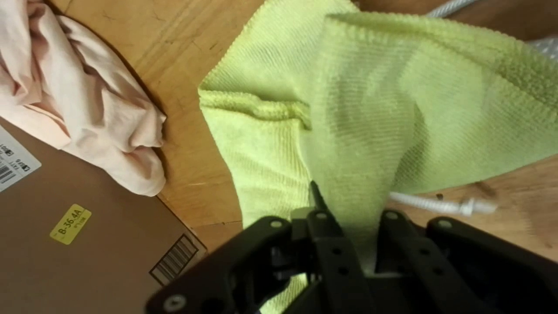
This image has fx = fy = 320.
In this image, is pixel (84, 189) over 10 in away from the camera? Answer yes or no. yes
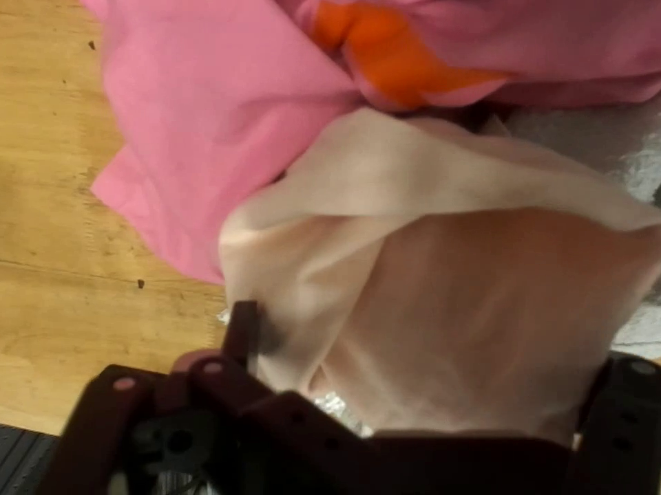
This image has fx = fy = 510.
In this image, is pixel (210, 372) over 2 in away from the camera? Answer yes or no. yes
